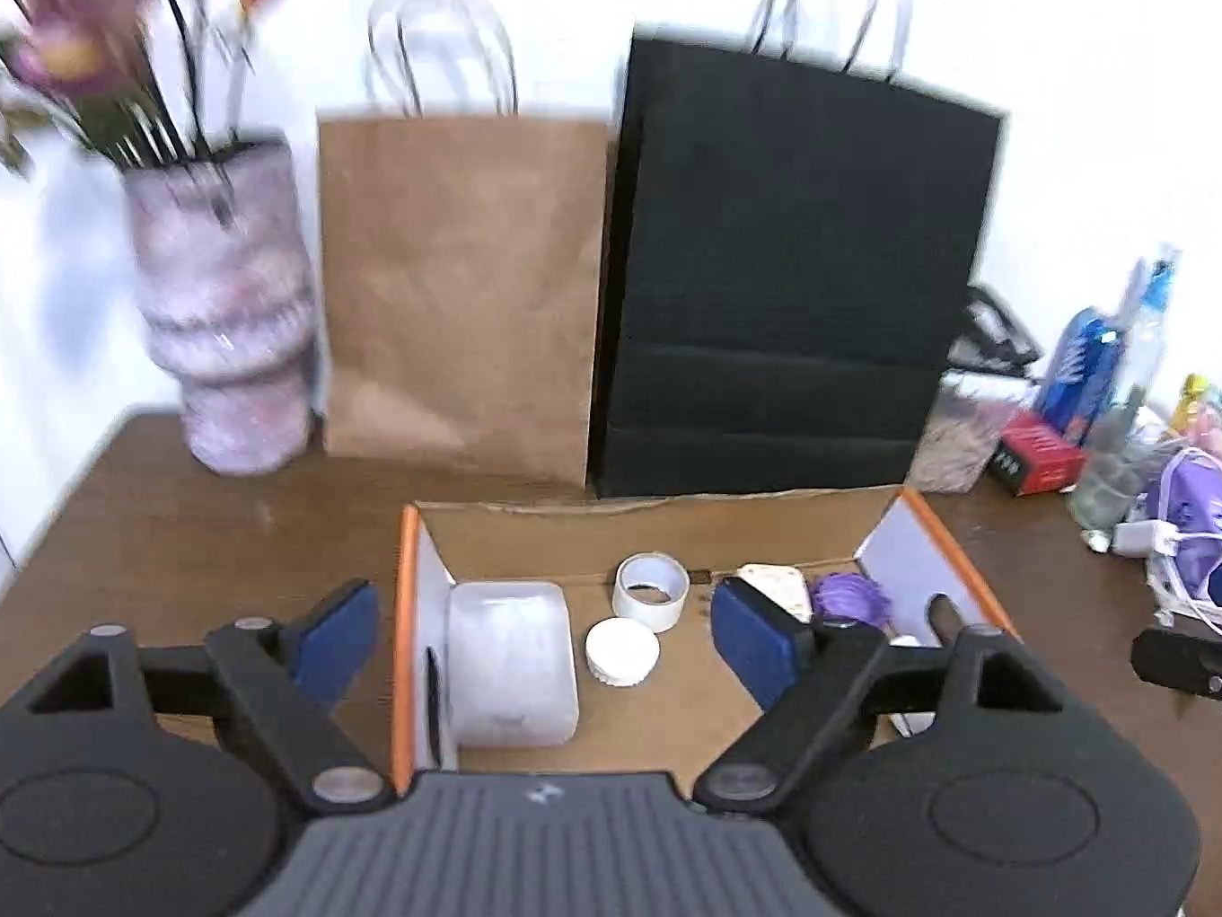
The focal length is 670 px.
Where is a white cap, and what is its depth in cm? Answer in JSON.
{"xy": [620, 650], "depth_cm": 35.7}
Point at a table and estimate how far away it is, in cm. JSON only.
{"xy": [190, 489], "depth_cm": 46.4}
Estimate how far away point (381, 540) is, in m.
0.440
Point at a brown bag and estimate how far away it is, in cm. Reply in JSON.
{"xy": [459, 283], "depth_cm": 44.9}
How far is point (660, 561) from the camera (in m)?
0.404
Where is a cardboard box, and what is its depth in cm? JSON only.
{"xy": [513, 522], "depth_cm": 38.5}
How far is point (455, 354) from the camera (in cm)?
47.1
